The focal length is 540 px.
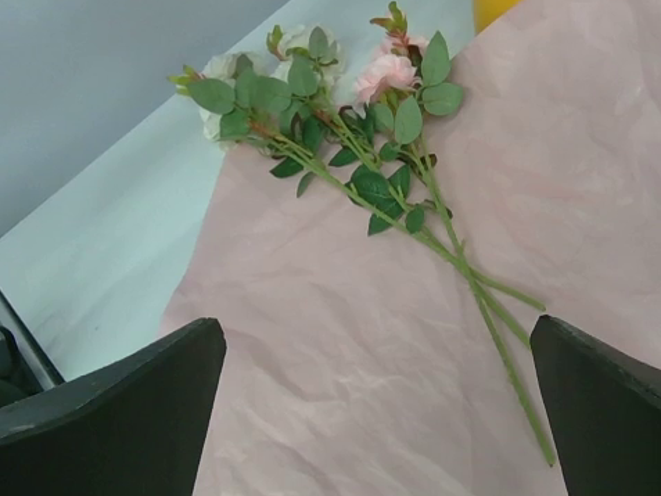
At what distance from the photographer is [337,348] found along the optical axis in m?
0.433

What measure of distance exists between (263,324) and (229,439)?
9.9cm

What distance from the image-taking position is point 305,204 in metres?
0.542

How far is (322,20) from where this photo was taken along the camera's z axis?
0.737m

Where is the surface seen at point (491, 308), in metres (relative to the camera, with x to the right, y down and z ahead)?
(0.125, 0.047, 0.409)

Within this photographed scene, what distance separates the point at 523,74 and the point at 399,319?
9.77 inches

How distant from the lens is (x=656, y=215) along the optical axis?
15.00 inches

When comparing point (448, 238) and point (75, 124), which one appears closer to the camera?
point (448, 238)

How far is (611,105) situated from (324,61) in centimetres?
31.0

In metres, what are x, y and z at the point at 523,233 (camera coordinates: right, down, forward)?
(0.160, -0.012, 0.437)

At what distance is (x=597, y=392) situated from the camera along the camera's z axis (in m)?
0.100

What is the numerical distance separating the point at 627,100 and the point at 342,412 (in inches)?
12.71

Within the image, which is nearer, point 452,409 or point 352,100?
point 452,409

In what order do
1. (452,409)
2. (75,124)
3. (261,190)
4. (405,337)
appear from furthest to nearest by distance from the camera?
(75,124) → (261,190) → (405,337) → (452,409)

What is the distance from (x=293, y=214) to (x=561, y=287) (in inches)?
10.34

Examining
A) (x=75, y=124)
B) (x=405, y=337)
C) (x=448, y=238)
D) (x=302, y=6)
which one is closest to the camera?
(x=405, y=337)

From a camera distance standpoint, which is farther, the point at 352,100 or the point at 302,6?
the point at 302,6

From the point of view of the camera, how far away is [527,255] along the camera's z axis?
42.5 cm

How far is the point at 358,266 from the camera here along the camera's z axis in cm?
47.6

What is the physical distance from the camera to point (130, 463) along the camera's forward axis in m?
0.098

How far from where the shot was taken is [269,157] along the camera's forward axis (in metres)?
0.599

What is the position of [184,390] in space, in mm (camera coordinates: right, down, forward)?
(-33, 32, 125)

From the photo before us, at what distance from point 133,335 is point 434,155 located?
0.330 metres
